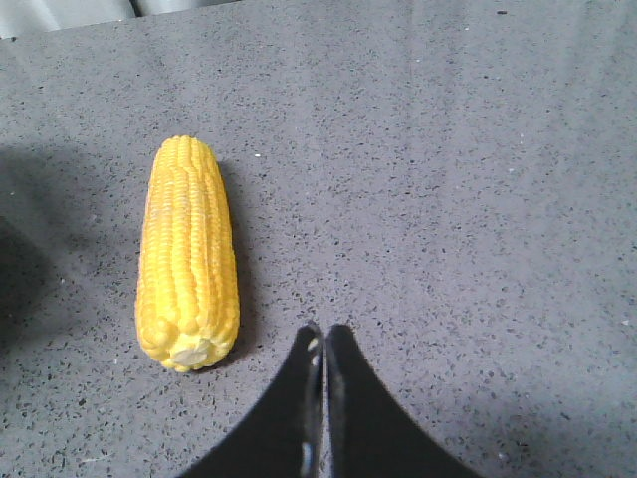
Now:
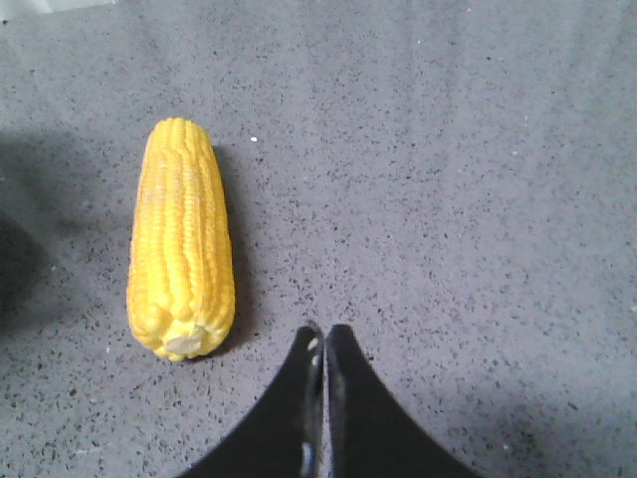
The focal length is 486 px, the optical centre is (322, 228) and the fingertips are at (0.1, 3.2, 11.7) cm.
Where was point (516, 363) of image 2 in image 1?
[511, 375]
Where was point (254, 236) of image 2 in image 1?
[257, 250]
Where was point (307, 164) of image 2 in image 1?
[309, 180]
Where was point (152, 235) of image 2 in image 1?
[160, 251]
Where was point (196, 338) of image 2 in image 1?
[202, 350]
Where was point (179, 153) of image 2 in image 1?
[186, 171]
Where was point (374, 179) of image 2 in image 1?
[374, 195]
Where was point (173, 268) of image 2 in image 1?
[180, 284]
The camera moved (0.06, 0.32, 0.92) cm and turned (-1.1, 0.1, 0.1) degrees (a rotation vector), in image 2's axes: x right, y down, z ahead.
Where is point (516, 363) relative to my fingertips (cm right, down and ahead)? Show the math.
Same point in image 1: (511, 375)
Lens distortion: small
Corrected for the turn = (511, 375) rotated by (1.1, -0.1, -0.1) degrees = (509, 364)
Parallax in x = 509 - 516 = -7 px, too small to triangulate
Estimated depth ≈ 23.1 cm
Right of the camera = (x - centre x) × depth / focal length = (516 - 322) × 23.1 / 486 = 9.2 cm
Down from the camera = (y - centre y) × depth / focal length = (363 - 228) × 23.1 / 486 = 6.4 cm
Offset = (right, down, depth) - fingertips = (9.2, 6.4, 23.1) - (0.1, 3.2, 11.7) = (9.1, 3.2, 11.4) cm
Is that point where the fingertips would close? no
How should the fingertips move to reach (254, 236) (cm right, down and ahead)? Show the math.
Same point in image 1: (257, 250)
Lens distortion: small
Corrected for the turn = (257, 250) rotated by (1.1, -0.1, -0.1) degrees = (256, 241)
Parallax in y = 241 - 236 = 5 px, too small to triangulate
Estimated depth ≈ 29.6 cm
Right of the camera = (x - centre x) × depth / focal length = (254 - 322) × 29.6 / 486 = -4.1 cm
Down from the camera = (y - centre y) × depth / focal length = (236 - 228) × 29.6 / 486 = 0.5 cm
Offset = (right, down, depth) - fingertips = (-4.1, 0.5, 29.6) - (0.1, 3.2, 11.7) = (-4.2, -2.7, 17.9) cm
Is that point where the fingertips would close? no
